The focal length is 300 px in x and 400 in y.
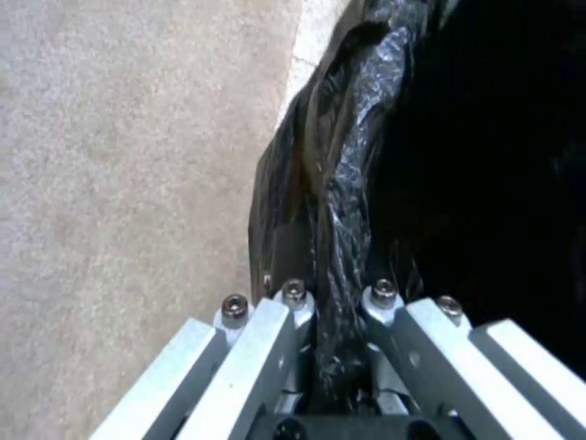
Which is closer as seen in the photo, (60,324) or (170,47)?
(60,324)

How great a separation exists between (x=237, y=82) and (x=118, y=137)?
0.142 meters

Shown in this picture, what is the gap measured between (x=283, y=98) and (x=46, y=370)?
323 millimetres

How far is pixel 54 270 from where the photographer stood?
10.84 inches

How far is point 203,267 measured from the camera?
0.311m

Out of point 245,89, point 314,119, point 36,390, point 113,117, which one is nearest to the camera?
point 314,119

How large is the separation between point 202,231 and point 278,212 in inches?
8.25

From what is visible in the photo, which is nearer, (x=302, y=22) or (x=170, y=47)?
(x=170, y=47)

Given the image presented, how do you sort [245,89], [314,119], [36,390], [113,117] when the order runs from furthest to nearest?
1. [245,89]
2. [113,117]
3. [36,390]
4. [314,119]

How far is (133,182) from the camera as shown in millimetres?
308

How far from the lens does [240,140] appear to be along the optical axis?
1.148ft

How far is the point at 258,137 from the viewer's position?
0.356 meters

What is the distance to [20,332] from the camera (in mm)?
264

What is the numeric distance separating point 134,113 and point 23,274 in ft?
0.503

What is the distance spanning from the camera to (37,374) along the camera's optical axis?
263mm

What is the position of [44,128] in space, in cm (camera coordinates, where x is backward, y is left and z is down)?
(-29.3, 24.5, -6.8)

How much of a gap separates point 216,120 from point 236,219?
93 millimetres

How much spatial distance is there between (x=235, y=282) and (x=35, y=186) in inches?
7.99

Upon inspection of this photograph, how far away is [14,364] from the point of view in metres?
0.261

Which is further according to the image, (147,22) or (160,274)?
(147,22)

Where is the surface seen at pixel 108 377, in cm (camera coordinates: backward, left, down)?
(-27.1, 16.8, 10.9)

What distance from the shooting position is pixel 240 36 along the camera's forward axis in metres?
0.380

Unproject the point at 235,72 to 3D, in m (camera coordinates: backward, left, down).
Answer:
(-0.367, 0.069, -0.136)
